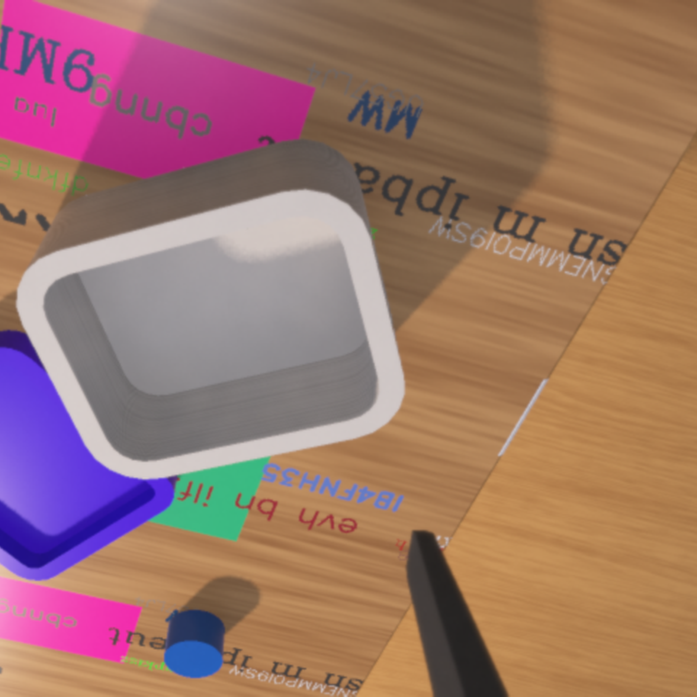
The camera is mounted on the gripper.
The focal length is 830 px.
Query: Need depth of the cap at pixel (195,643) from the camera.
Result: Around 361 mm
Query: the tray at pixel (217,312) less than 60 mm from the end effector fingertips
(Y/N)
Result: N
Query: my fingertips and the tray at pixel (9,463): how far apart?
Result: Around 208 mm
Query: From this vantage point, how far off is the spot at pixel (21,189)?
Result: Around 265 mm
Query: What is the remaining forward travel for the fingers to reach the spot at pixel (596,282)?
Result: Around 145 mm
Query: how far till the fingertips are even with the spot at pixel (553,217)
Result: Around 146 mm
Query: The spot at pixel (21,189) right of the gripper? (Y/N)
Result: N
